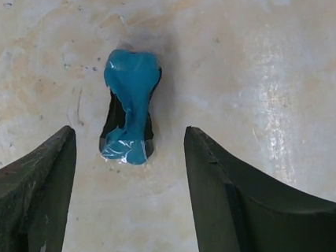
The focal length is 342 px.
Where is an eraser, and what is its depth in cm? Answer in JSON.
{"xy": [131, 106], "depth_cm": 21.6}
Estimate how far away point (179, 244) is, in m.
0.249
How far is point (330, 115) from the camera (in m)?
0.224
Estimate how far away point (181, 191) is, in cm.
24.4
